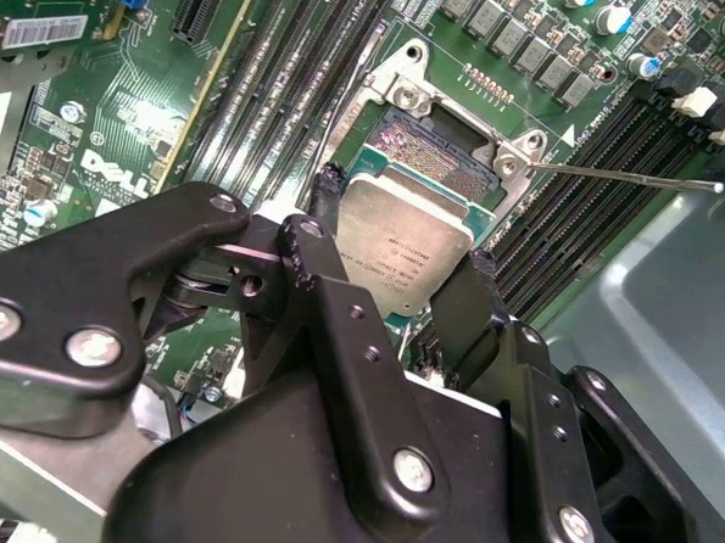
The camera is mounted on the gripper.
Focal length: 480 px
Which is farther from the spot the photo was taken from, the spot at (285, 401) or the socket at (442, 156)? The socket at (442, 156).
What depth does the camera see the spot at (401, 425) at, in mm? Roughly 70 millimetres.
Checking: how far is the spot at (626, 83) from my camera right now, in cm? Roughly 17.0 centimetres.
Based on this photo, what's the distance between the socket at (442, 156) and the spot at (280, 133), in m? Roughly 0.061 metres.
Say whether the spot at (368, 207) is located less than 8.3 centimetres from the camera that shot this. No.
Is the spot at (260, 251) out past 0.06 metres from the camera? Yes.
